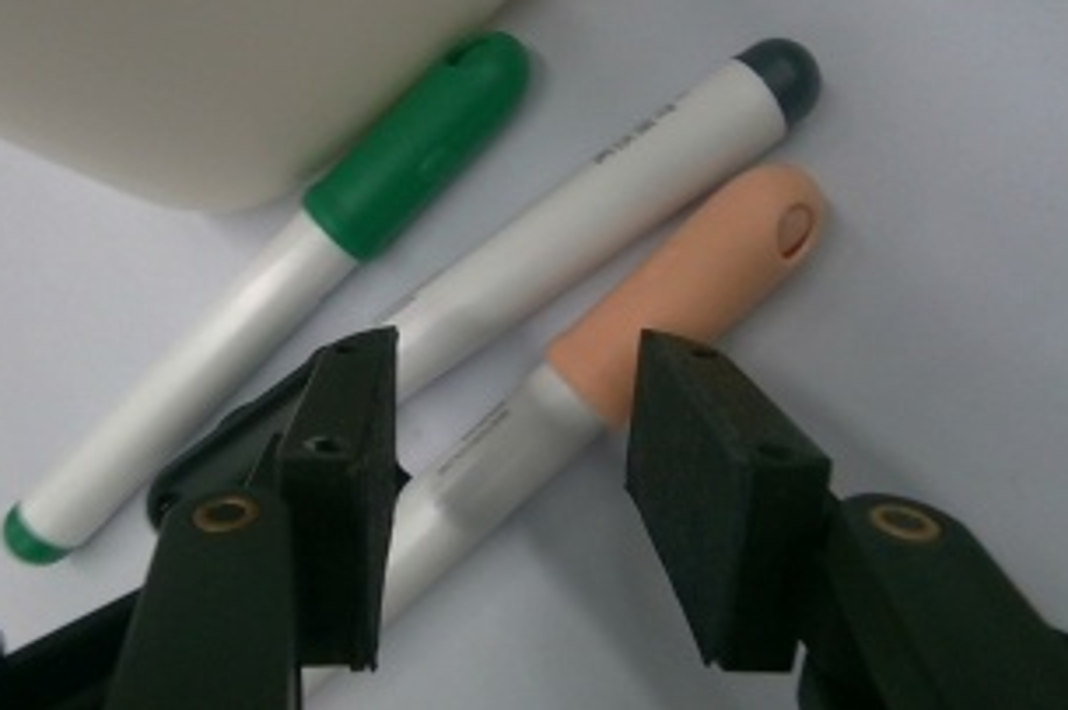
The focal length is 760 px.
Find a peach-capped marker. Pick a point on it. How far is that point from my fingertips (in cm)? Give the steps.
Where the fingertips would meet: at (500, 376), depth ≈ 11.2 cm
Peach-capped marker: at (744, 243), depth ≈ 11.2 cm
Forward = object depth − fingertip depth = 11.2 − 11.2 = 0.0 cm
Right of the fingertips ≈ 3.6 cm
Down from the fingertips ≈ -2.0 cm
Straight-line distance = √(forward² + right² + down²) = √(0.0² + 3.6² + (-2.0)²) = 4.1 cm
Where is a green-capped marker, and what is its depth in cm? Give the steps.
Pixel: (449, 113)
Edge pixels: (13, 551), (518, 47)
Span in the image = √((518 − 13)² + (551 − 47)²) = 713 px
True span ≈ 13.4 cm
Depth = focal length × true span ÷ span in the image = 760 × 13.4 ÷ 713 = 14.3 cm
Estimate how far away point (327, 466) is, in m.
0.070
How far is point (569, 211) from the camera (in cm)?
12.3
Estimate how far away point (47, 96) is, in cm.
9.9
